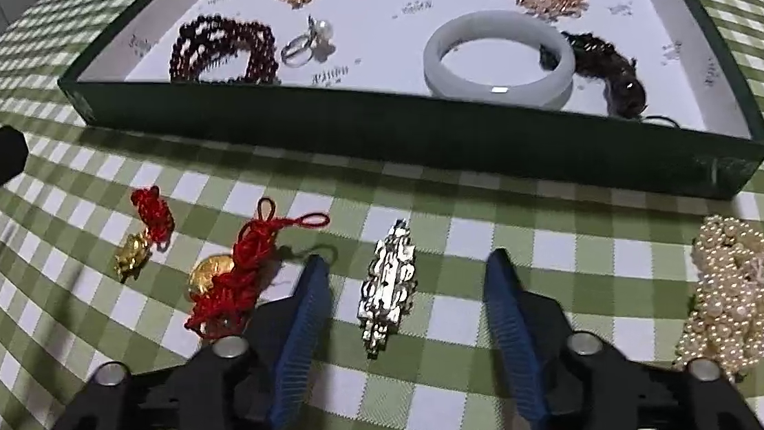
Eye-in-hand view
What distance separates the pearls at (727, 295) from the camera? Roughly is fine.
Approximately 10 cm.
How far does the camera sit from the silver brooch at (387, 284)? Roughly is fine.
Somewhere near 13 cm.
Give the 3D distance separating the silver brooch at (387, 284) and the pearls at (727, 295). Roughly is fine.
I'd say 11 cm.
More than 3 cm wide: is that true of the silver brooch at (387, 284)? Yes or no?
No
